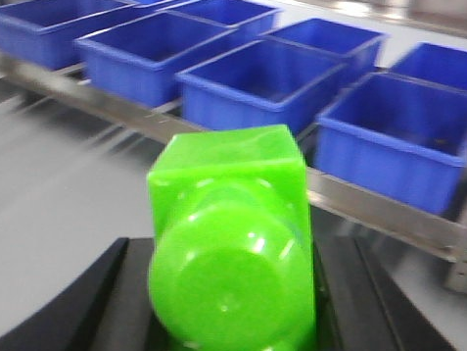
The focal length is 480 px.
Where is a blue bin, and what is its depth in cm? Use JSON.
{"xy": [265, 83], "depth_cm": 186.6}
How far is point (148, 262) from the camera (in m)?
0.11
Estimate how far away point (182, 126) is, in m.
1.51
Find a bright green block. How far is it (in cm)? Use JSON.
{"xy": [232, 280], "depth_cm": 8.8}
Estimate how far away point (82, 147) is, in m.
2.07
